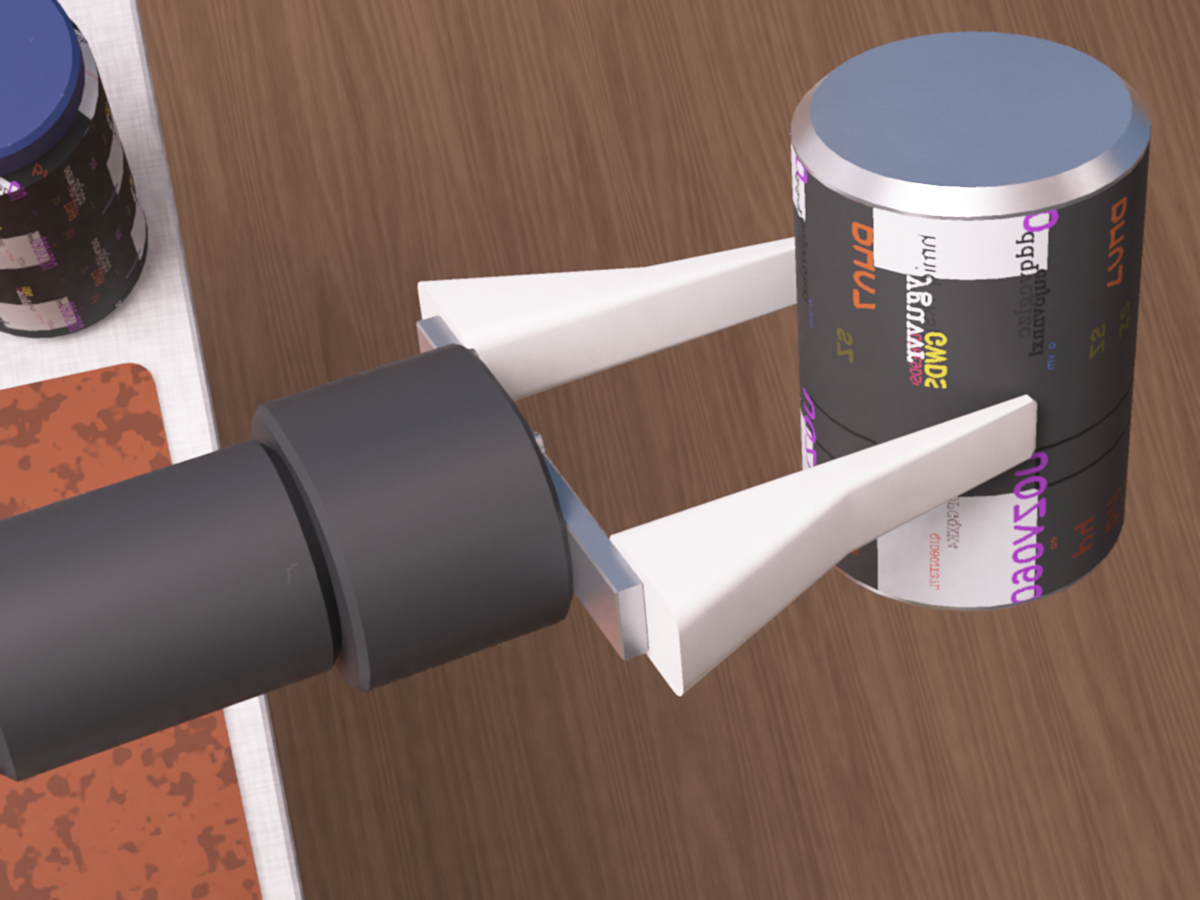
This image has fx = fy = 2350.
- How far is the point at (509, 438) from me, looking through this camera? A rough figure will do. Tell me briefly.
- Along the camera's viewing axis, the point at (509, 438) is 18 in out.
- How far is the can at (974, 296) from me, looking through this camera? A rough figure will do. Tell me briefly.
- Along the camera's viewing axis, the can at (974, 296) is 19 in out.
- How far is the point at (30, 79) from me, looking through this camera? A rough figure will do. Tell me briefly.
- Along the camera's viewing axis, the point at (30, 79) is 29 in out.
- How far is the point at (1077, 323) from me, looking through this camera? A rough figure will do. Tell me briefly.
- Along the camera's viewing axis, the point at (1077, 323) is 19 in out.
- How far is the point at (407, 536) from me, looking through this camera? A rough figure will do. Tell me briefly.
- Along the camera's viewing axis, the point at (407, 536) is 18 in out.
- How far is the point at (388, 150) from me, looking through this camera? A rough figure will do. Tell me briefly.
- Along the camera's viewing axis, the point at (388, 150) is 71 in out.
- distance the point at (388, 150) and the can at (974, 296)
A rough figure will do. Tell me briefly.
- The real-world distance between the point at (388, 150) and the can at (974, 296) is approximately 54 in.
